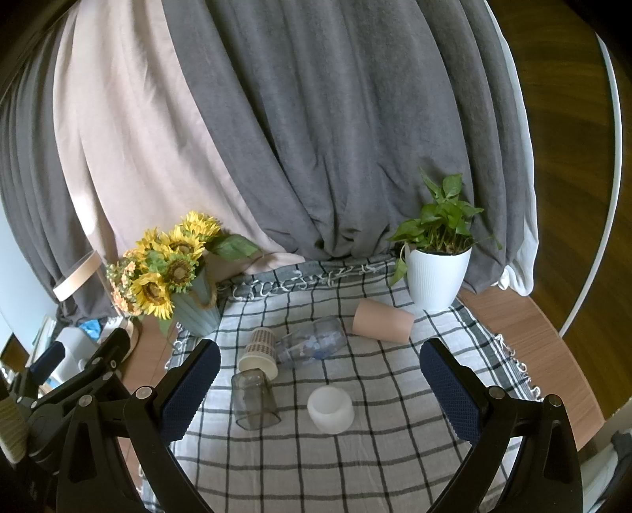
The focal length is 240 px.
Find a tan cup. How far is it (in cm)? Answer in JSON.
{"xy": [380, 321], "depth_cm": 41.4}
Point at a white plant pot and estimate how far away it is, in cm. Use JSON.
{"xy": [435, 276], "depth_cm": 41.2}
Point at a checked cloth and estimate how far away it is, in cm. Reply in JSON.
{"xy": [400, 451], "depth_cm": 26.4}
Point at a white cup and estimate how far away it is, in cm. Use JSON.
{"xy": [330, 407], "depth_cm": 29.5}
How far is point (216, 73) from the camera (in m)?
0.316
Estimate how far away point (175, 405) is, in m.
0.064
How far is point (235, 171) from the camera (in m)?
0.525
